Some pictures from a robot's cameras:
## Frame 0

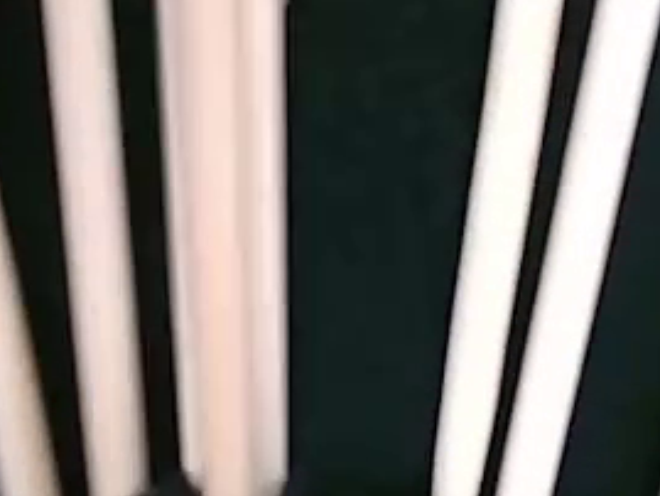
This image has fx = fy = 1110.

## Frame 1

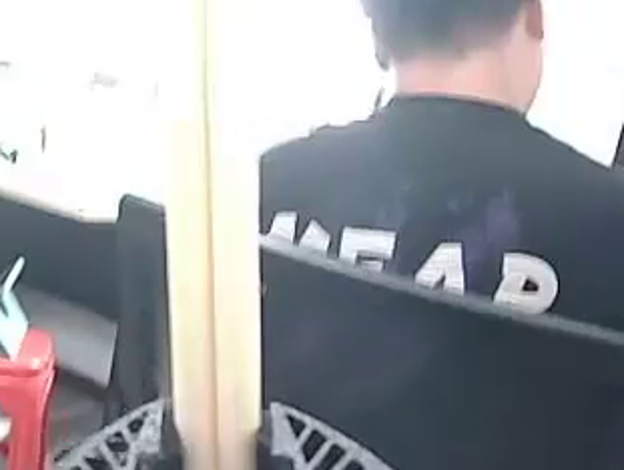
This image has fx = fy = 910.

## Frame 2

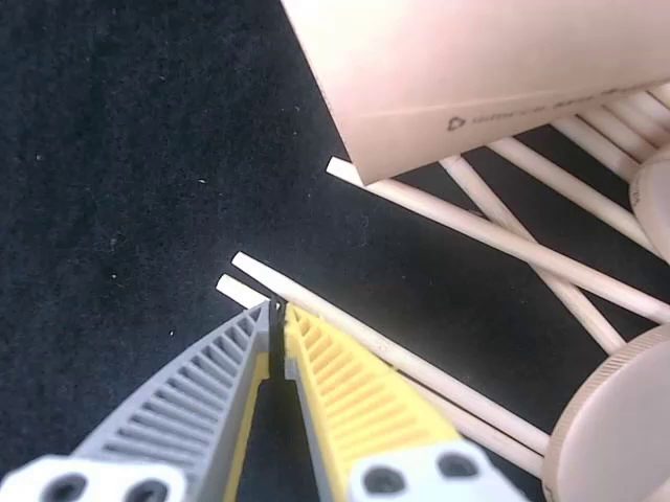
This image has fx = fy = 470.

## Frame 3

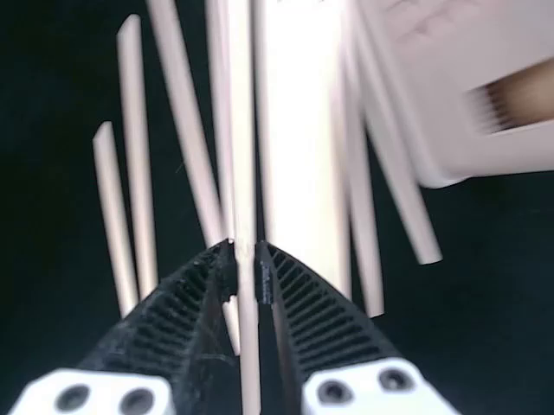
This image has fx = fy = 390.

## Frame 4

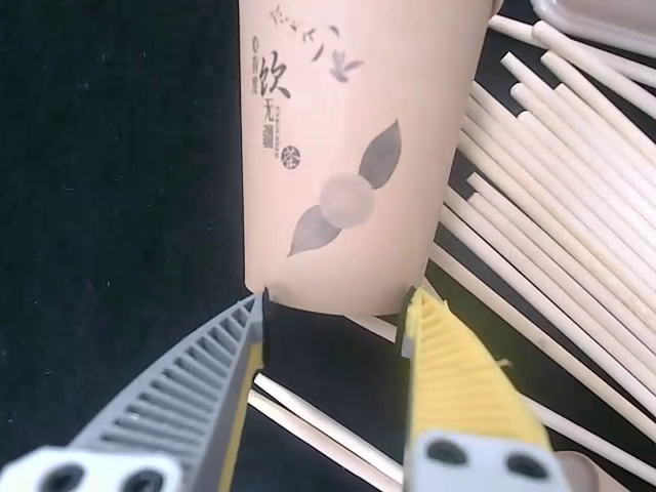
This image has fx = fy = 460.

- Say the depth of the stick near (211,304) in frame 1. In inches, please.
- 4.8 inches
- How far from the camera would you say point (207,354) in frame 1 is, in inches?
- 4.9 inches
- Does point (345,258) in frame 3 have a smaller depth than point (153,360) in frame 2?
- nope
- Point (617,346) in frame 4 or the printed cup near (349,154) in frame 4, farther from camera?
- point (617,346) in frame 4
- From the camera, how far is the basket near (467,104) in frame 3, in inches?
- 7.1 inches
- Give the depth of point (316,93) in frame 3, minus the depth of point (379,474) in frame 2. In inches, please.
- 5.3 inches
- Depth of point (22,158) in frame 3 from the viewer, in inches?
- 7.4 inches
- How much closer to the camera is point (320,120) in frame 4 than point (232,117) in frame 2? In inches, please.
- 1.1 inches
